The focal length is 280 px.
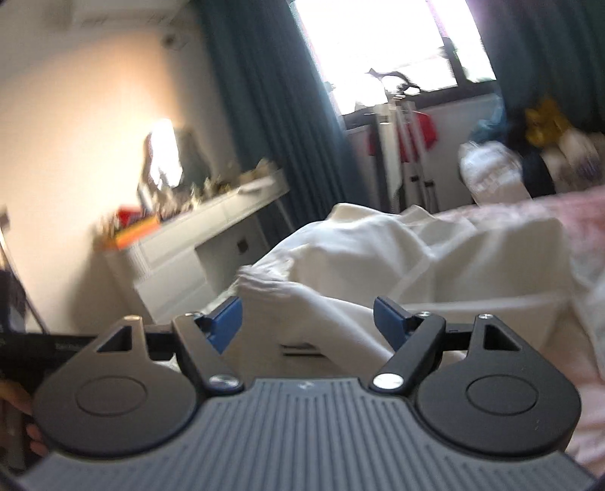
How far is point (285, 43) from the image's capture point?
58.83 inches

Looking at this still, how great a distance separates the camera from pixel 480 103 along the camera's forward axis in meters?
1.16

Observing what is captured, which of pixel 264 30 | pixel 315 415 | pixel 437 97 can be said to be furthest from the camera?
pixel 264 30

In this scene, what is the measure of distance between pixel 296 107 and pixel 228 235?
3.150 feet

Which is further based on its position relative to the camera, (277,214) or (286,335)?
(277,214)

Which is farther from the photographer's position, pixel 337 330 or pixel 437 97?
pixel 437 97

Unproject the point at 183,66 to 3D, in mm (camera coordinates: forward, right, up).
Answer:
(1624, -904, 1234)

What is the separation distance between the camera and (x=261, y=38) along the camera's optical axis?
155.1cm

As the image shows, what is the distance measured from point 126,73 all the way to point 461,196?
213.3 cm

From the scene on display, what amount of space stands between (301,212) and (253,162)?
51.5cm

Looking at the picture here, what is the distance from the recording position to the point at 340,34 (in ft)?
4.85

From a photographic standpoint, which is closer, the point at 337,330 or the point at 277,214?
the point at 337,330

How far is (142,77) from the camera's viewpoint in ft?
4.50

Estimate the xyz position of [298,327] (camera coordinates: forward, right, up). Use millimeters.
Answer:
(206, -7, -70)

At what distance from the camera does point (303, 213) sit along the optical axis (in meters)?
1.93

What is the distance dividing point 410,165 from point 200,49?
1.80m

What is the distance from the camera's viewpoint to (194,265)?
1.24 meters

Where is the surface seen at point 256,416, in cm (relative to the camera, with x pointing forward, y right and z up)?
(4.6, -1.0, -3.5)

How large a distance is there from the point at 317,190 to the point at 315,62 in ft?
2.77

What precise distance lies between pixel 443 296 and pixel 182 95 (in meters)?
1.98

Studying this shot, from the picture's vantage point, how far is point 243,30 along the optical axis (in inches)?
62.16

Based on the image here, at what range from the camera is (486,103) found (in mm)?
1135

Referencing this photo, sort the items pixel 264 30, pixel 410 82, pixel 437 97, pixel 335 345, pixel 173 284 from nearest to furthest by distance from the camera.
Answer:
pixel 335 345 → pixel 410 82 → pixel 173 284 → pixel 437 97 → pixel 264 30
